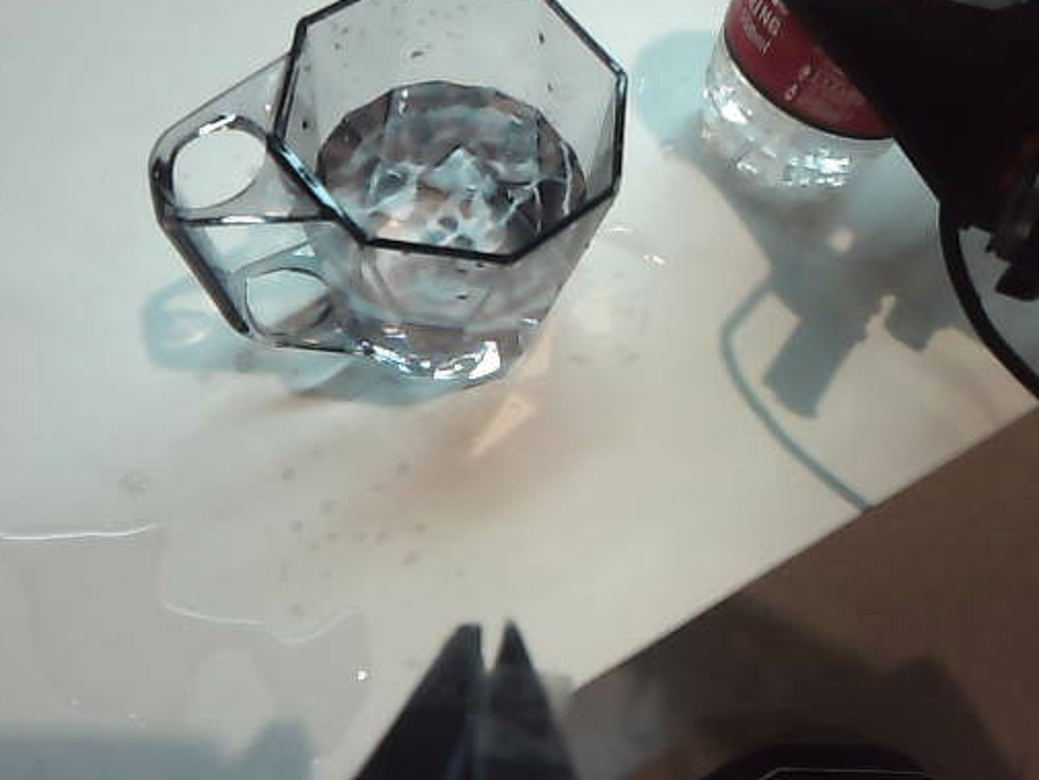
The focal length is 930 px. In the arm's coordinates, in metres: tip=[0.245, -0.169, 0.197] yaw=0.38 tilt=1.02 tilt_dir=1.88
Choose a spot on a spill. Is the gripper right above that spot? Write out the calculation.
Spill: pixel (151, 583)
Going straight down, the gripper lands at: (454, 751)
Gap right in the picture ≈ -0.085 m
Gap up in the picture ≈ 0.037 m
Picture right, in the arm's axes = (cos(yaw), sin(yaw)) = (cos(0.38), sin(0.38)) = (0.929, 0.371)
Picture up, in the arm's axes = (-sin(yaw), cos(yaw)) = (-0.371, 0.929)
Move = gap right × picture right + gap up × picture up = -0.085 × (0.929, 0.371) + 0.037 × (-0.371, 0.929) = (-0.093, 0.003) m
Target = tip + move = (0.245, -0.169) + (-0.093, 0.003) = (0.152, -0.166) m
Length of the move = √((-0.093)² + 0.003²) = 0.093 m
Lined up (within 0.02 m)? 0.093 ≥ 0.02, so no
